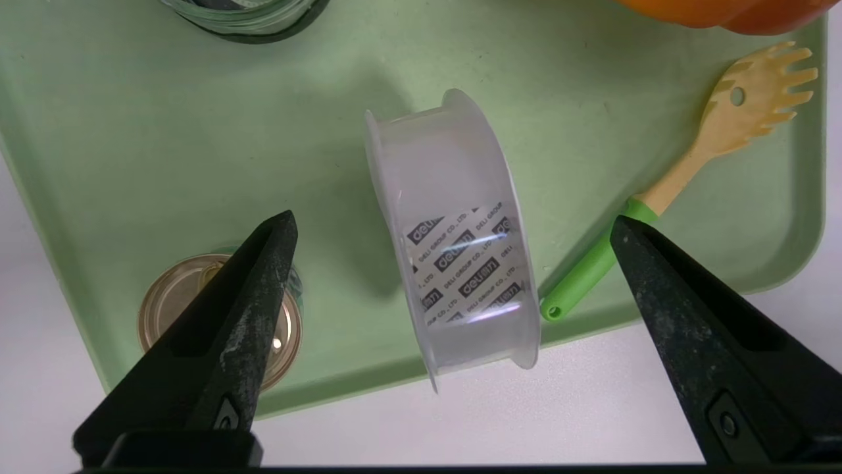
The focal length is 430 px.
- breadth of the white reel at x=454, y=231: 3.6 centimeters
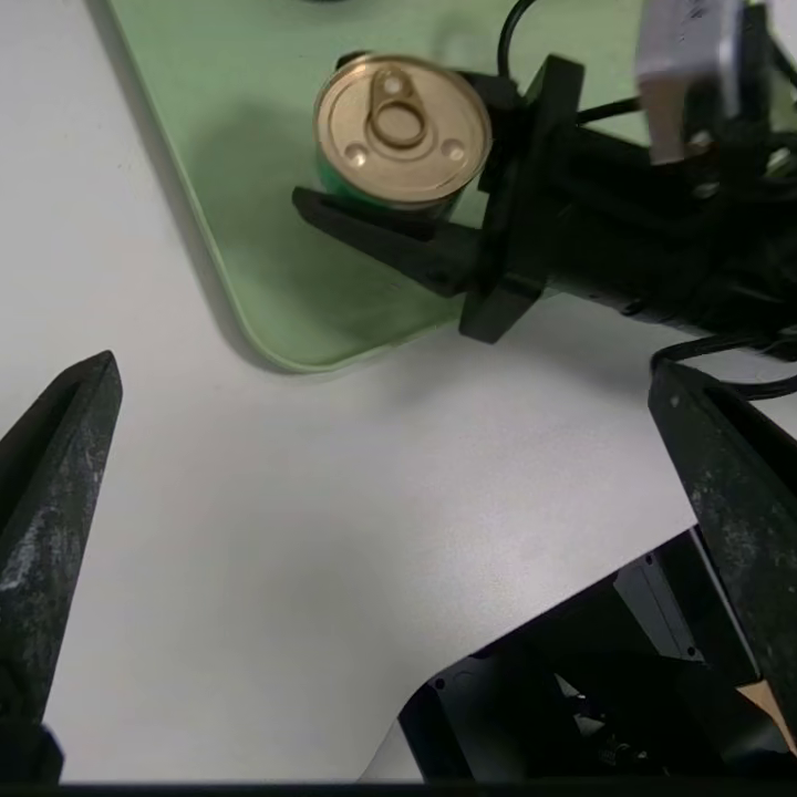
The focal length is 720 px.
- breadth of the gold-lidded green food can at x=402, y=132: 6.8 centimeters
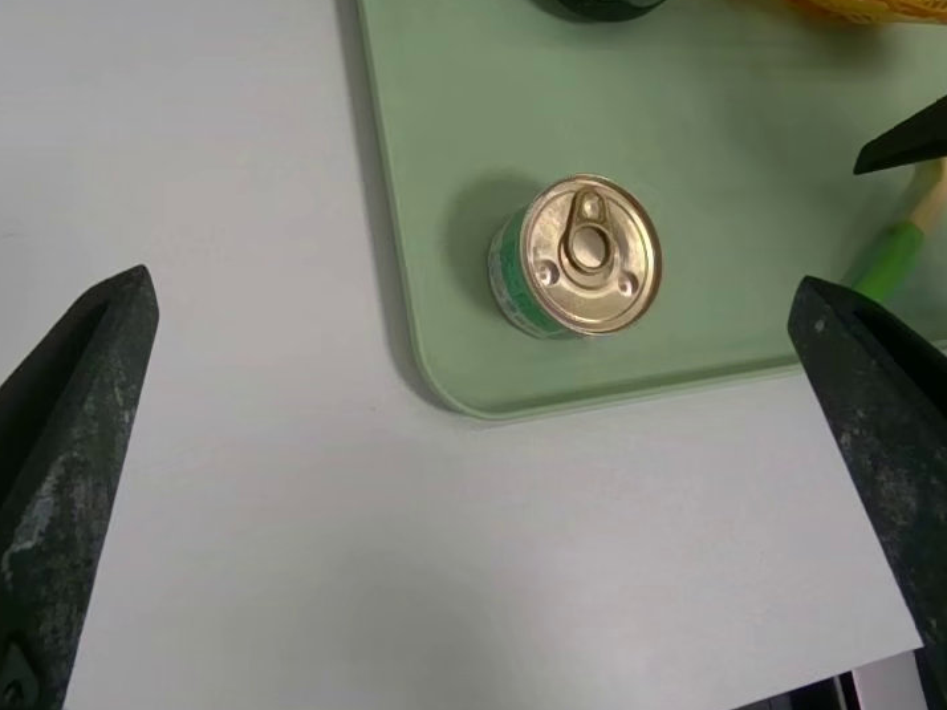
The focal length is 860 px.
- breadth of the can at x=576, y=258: 7.0 centimeters
